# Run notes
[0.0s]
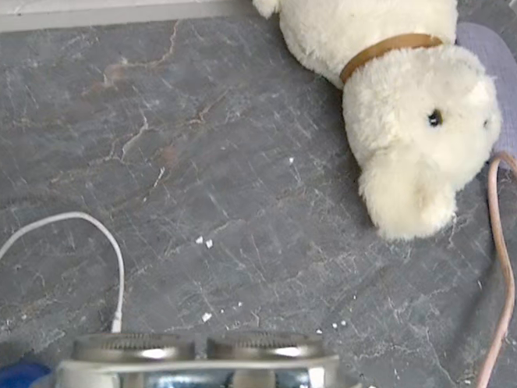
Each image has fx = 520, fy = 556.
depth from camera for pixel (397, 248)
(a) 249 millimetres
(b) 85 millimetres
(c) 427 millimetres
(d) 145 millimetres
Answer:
(c) 427 millimetres
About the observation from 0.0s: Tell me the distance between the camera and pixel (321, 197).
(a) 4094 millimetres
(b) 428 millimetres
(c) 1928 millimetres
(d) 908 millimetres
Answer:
(b) 428 millimetres
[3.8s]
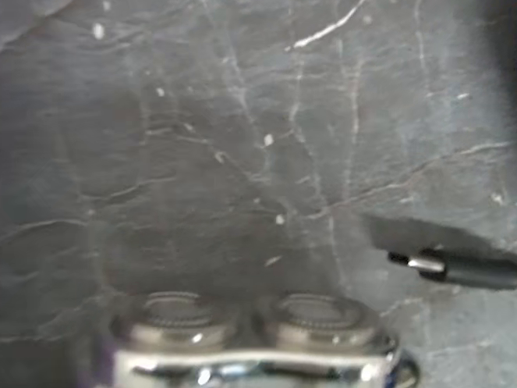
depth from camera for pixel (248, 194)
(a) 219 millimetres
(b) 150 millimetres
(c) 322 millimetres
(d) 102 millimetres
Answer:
(d) 102 millimetres
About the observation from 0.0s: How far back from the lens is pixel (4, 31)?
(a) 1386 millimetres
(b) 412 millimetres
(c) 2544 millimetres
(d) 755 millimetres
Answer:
(b) 412 millimetres
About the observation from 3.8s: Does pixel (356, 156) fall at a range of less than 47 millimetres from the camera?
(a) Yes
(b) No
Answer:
(b) No
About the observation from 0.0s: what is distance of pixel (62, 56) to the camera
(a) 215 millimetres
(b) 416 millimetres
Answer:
(b) 416 millimetres
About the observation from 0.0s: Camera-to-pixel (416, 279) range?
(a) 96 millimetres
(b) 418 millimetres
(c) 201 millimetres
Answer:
(b) 418 millimetres
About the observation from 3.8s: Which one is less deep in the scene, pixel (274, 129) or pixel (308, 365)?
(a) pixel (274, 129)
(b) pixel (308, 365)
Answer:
(b) pixel (308, 365)
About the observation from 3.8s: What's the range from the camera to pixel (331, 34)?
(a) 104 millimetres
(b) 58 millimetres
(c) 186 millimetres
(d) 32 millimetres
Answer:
(a) 104 millimetres
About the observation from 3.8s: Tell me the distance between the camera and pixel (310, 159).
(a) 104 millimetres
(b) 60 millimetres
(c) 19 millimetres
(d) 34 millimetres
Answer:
(a) 104 millimetres
